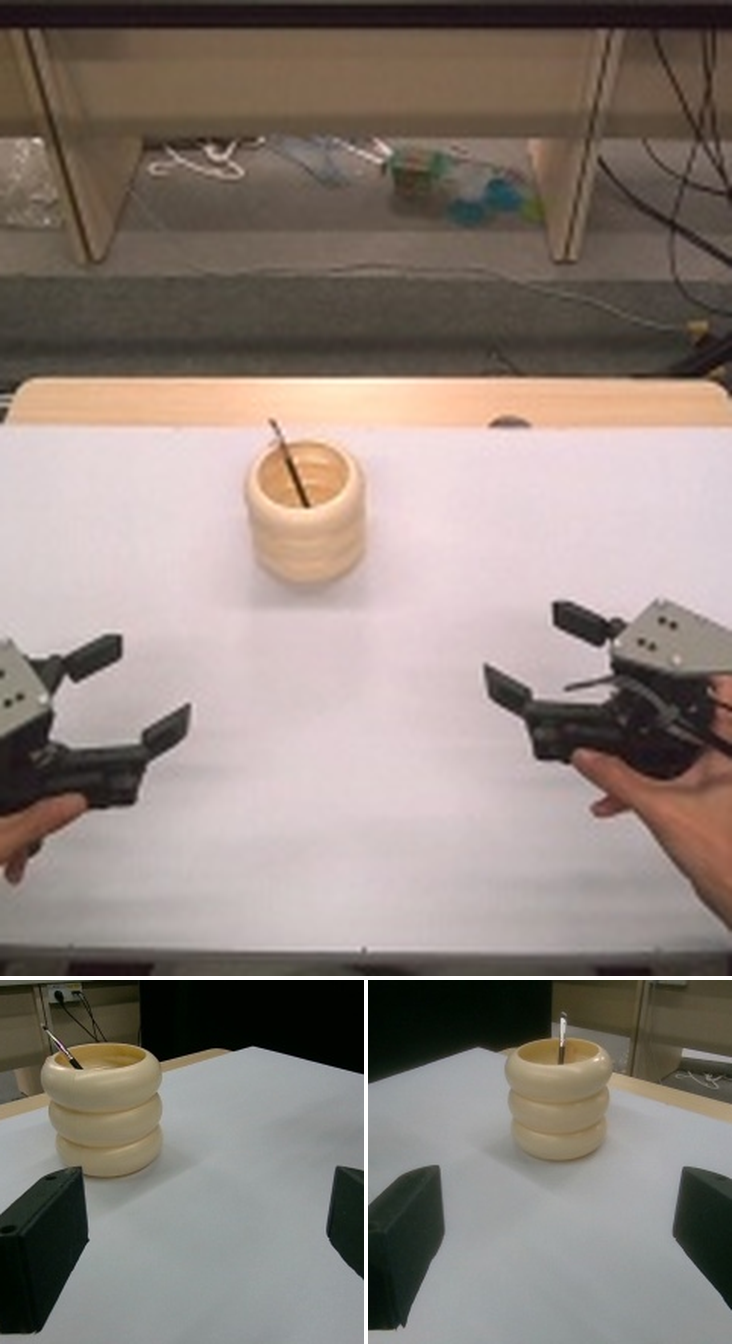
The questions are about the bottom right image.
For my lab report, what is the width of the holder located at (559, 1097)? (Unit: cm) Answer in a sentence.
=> The true width of the holder located at (559, 1097) is 9.8 cm.
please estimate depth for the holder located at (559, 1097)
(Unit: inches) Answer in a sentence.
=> From the lens, the holder located at (559, 1097) is about 11.5 in away.
